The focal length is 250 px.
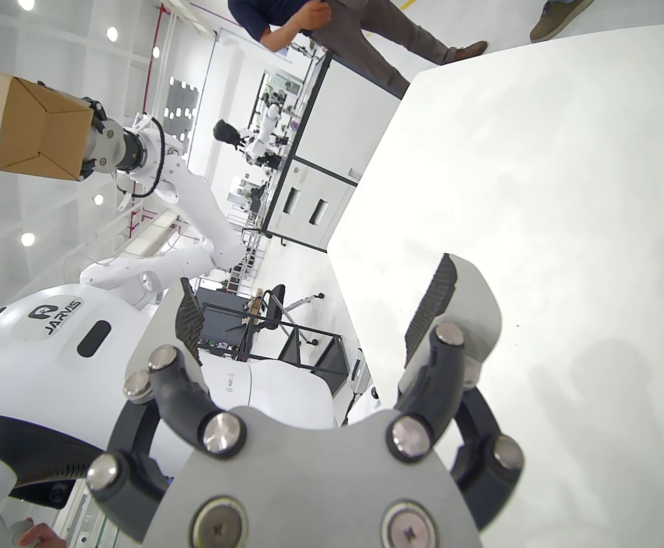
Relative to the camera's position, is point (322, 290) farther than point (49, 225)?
No

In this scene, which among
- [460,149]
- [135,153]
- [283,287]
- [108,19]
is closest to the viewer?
[135,153]

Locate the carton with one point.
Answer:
(38, 132)

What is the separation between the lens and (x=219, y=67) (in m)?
5.278

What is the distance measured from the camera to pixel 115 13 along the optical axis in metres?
3.797

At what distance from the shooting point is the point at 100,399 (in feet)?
1.050

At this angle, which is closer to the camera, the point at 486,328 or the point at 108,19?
the point at 486,328

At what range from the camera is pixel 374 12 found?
1.178m

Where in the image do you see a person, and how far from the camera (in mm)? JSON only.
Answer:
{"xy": [336, 26], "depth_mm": 1134}

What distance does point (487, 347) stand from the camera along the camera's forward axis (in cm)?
7.8

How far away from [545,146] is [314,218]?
95.5cm

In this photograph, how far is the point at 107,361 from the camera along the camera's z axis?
1.148ft

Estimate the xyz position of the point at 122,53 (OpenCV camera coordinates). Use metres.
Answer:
(-3.695, -3.935, 4.205)

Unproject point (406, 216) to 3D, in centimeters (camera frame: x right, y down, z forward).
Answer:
(17.8, -10.6, 52.8)

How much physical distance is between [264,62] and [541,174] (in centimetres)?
689.3

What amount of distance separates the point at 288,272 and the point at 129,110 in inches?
192.24

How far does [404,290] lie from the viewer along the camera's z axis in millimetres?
465

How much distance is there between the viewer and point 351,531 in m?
0.044

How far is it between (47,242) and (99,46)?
341.6 centimetres
